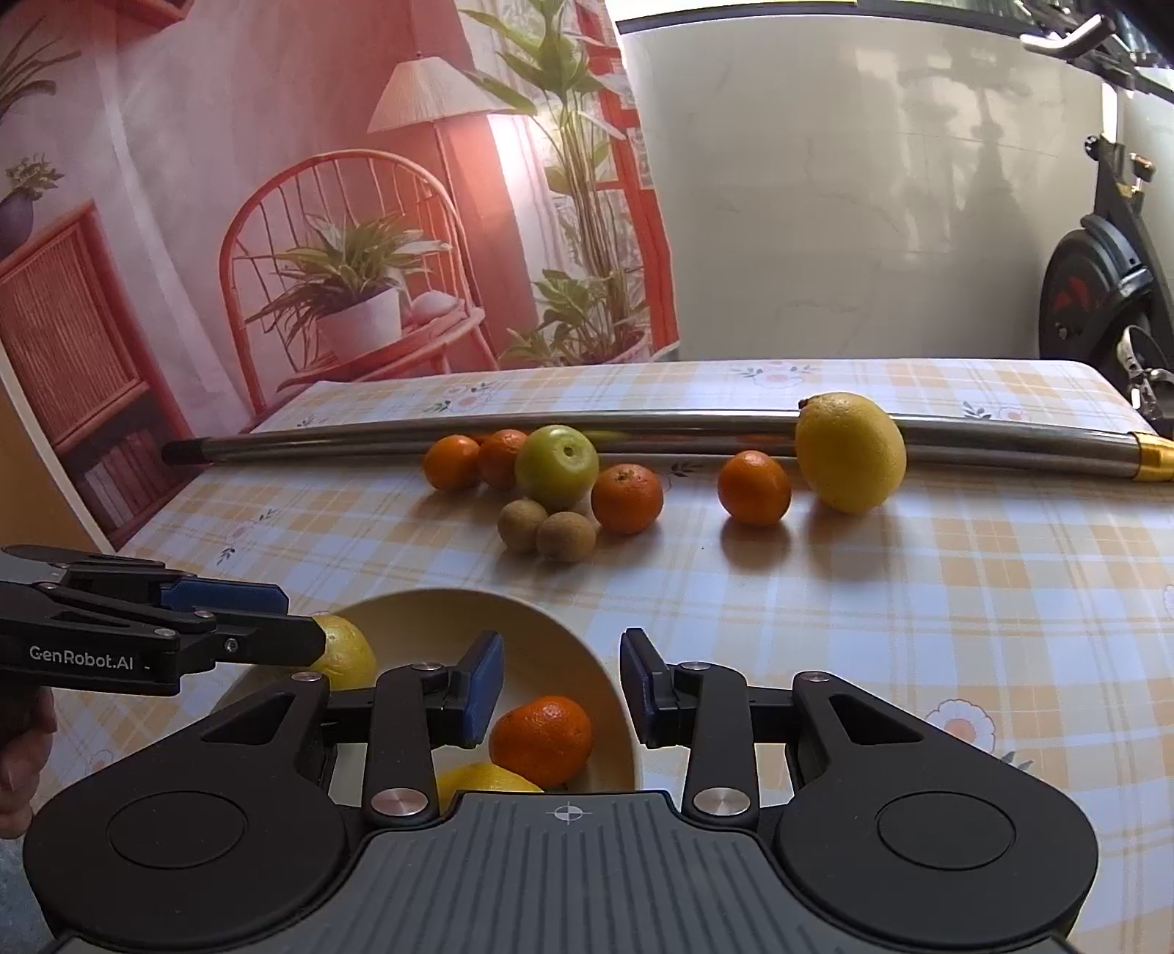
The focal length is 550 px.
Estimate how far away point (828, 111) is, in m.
0.892
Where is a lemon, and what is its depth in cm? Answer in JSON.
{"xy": [850, 448], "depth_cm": 23.0}
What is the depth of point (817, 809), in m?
0.051
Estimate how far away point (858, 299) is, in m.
1.151
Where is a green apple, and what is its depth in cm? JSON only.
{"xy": [556, 468], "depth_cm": 29.6}
